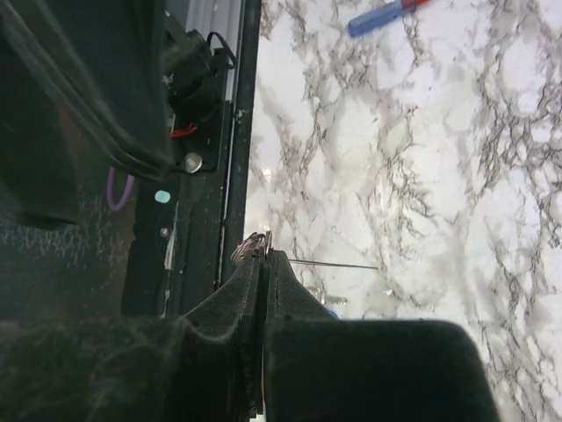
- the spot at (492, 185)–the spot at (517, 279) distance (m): 0.11
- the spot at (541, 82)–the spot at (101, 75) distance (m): 0.53
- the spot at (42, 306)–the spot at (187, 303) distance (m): 0.21
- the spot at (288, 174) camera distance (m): 0.45
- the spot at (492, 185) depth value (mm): 400
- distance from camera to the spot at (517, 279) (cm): 37
